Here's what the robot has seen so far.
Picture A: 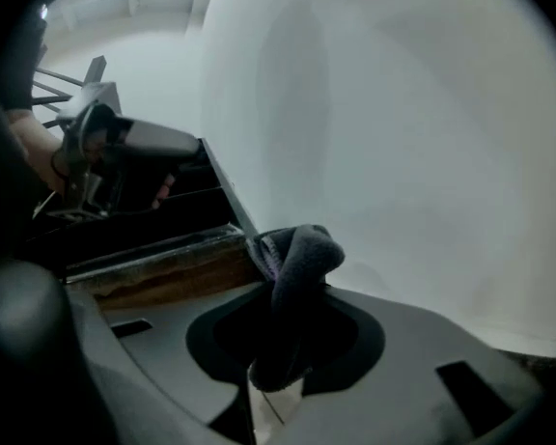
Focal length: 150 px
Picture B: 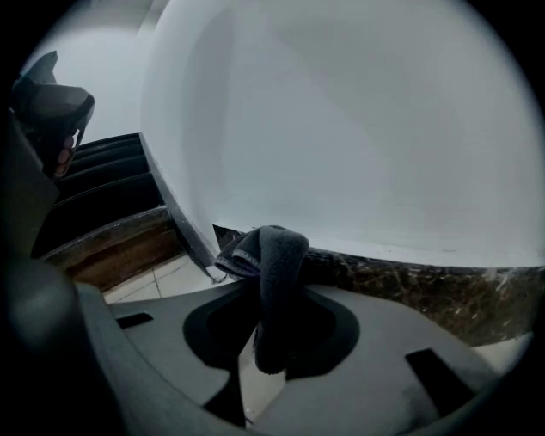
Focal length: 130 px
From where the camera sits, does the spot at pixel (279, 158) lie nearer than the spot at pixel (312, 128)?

No

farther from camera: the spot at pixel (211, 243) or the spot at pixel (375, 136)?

The spot at pixel (211, 243)

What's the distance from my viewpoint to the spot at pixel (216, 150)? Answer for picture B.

~18.1 cm

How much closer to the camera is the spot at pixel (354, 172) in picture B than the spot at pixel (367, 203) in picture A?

5.0 cm

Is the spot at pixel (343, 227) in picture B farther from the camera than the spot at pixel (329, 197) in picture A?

No

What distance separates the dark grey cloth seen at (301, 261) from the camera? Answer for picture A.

~8.9 cm

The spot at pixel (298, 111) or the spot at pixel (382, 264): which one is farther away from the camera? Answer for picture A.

The spot at pixel (298, 111)

